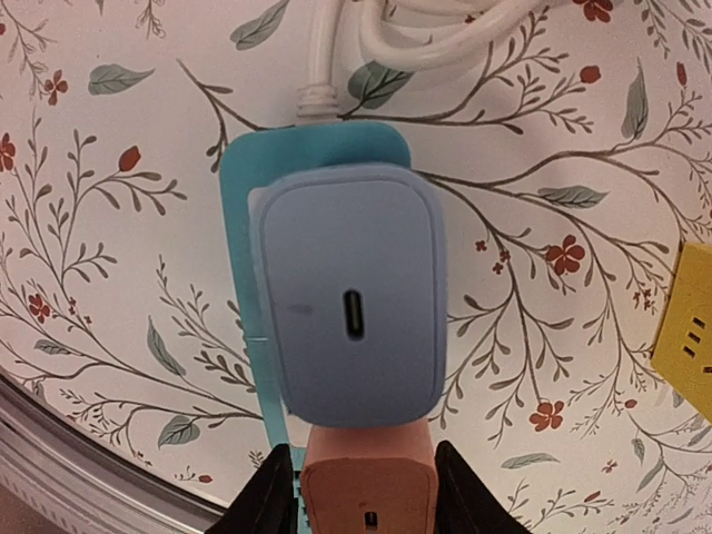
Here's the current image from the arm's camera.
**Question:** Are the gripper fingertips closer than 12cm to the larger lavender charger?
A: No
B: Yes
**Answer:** B

